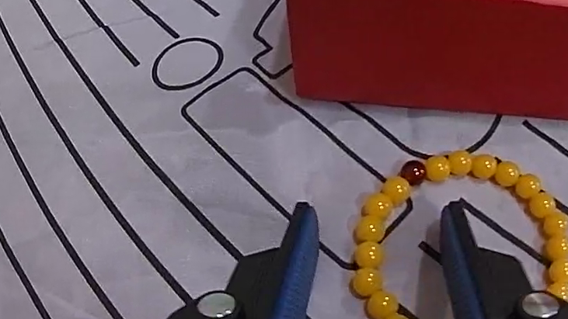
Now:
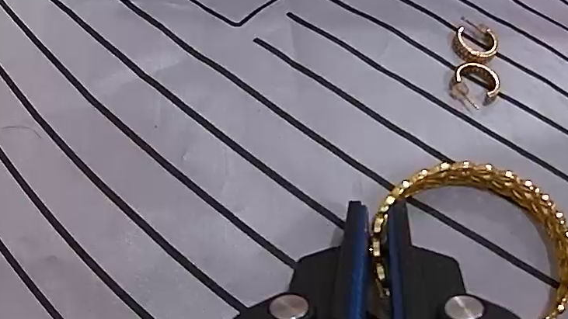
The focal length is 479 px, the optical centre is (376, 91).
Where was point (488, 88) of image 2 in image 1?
out of view
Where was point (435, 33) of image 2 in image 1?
out of view
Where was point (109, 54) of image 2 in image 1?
[171, 294]
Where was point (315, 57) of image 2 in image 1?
out of view
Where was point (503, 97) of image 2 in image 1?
out of view
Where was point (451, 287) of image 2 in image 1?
on the gripper
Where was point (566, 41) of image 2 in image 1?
out of view
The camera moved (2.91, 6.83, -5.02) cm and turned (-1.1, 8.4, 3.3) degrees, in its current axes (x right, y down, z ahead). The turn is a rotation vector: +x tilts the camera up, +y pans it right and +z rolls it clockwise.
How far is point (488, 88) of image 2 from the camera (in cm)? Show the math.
Same point in image 1: out of view, so can't triangulate
Depth ≈ 16.9 cm
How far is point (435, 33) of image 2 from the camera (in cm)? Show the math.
Same point in image 1: out of view, so can't triangulate
Depth ≈ 18.2 cm
